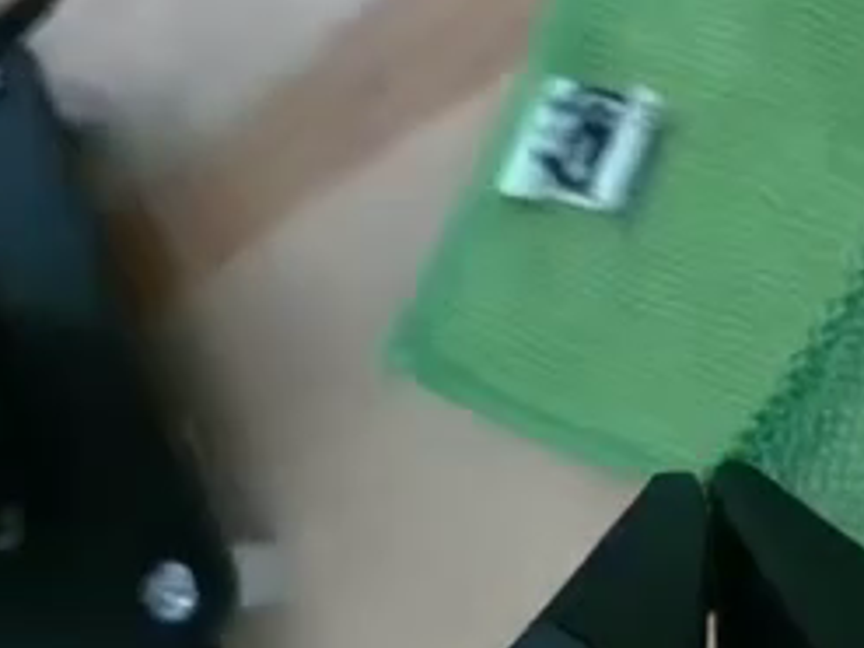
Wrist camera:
Do you know how wide the small white label located at [585, 145] is in centimeters? 2.4cm
